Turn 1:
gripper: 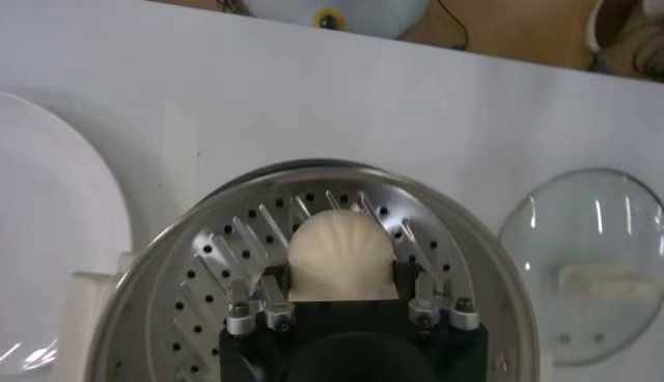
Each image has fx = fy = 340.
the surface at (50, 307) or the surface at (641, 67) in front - the surface at (50, 307)
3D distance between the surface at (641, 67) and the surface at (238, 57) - 142.7 centimetres
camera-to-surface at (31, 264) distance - 39.0 centimetres
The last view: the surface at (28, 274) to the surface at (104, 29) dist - 29.1 centimetres
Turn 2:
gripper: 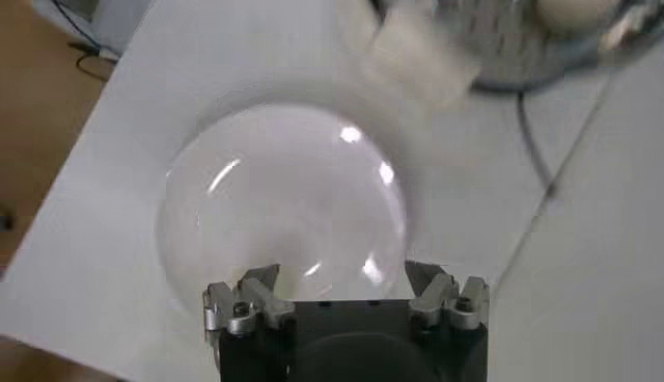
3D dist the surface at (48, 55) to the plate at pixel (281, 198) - 107.8 centimetres
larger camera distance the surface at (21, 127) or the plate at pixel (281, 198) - the surface at (21, 127)
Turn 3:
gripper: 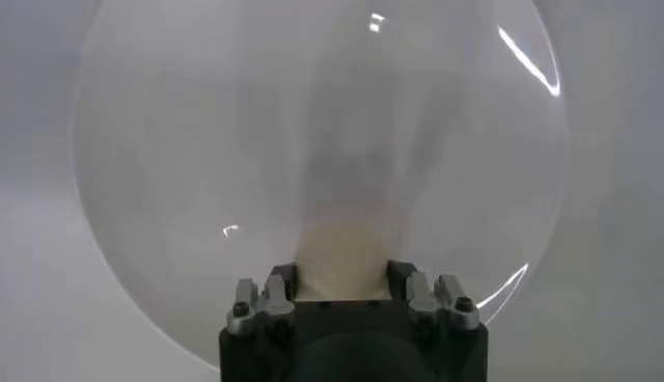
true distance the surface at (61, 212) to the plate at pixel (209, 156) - 10.1 centimetres
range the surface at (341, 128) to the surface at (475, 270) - 14.3 centimetres
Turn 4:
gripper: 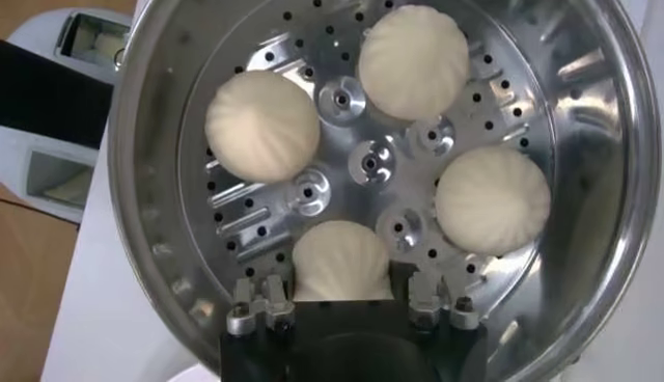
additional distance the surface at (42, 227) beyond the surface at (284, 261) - 87.6 centimetres
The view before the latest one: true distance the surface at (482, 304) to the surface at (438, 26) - 20.3 centimetres
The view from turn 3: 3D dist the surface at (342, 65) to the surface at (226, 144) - 9.5 centimetres
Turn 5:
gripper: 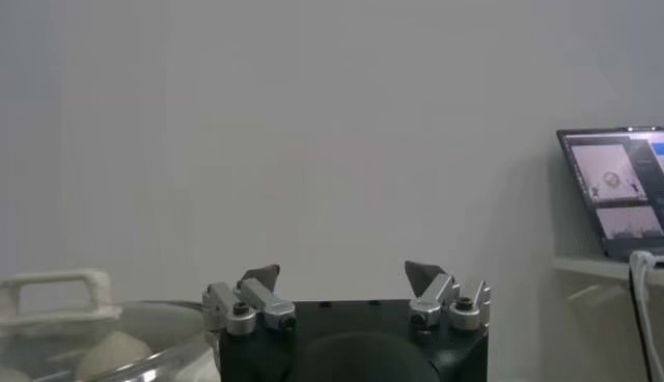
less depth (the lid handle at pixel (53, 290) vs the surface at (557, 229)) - the lid handle at pixel (53, 290)
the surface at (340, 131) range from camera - 65.7 centimetres
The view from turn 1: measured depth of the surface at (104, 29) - 36.8 centimetres
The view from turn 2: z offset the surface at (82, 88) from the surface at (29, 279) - 64.4 centimetres
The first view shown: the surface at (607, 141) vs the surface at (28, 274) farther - the surface at (607, 141)
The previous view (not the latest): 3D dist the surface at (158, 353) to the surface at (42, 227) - 106.6 centimetres
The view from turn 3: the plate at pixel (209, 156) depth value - 22.5 centimetres
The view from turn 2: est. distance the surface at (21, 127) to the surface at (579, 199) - 145.2 centimetres
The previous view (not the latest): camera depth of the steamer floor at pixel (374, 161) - 25.2 centimetres
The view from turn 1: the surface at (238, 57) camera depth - 39.3 centimetres
